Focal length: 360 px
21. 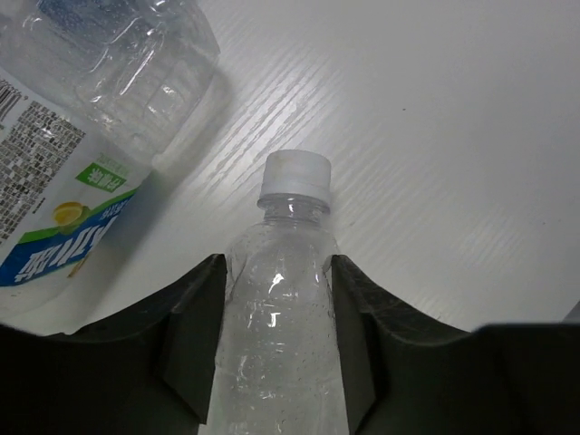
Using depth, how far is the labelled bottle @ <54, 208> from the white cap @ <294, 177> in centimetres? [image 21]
9.4
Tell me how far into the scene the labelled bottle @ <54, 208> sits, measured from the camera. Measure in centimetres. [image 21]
13.3
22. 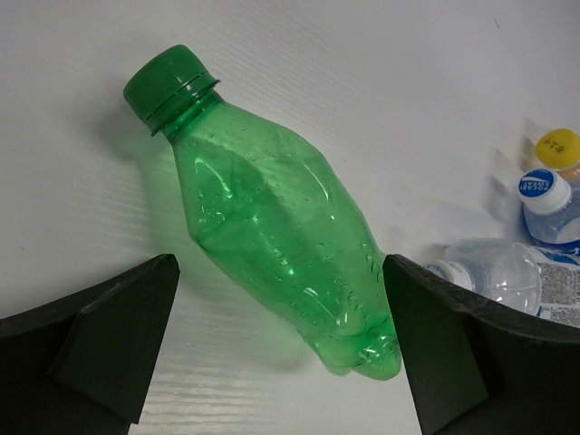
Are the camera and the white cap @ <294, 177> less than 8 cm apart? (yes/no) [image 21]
no
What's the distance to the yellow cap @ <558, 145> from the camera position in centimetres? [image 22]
29.9
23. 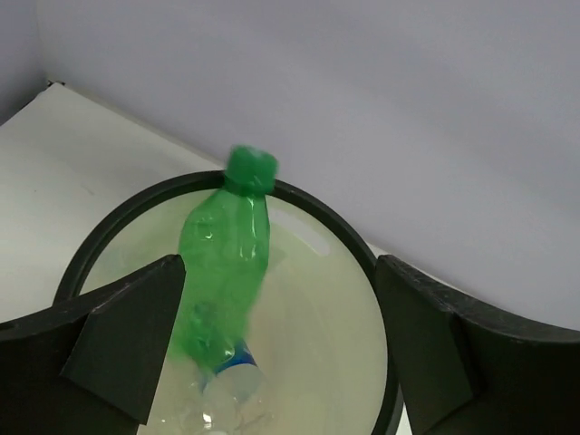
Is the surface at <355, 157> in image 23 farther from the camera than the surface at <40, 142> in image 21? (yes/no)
yes
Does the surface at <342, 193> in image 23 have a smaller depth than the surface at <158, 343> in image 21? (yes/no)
no
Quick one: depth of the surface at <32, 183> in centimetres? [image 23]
41.5
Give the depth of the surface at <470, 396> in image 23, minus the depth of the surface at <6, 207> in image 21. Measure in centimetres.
-5.4
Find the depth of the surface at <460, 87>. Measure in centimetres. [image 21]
18.8
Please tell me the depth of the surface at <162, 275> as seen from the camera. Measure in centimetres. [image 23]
12.7
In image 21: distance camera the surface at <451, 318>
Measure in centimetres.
18.0
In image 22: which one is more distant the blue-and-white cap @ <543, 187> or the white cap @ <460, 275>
blue-and-white cap
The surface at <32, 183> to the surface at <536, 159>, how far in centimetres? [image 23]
58.9
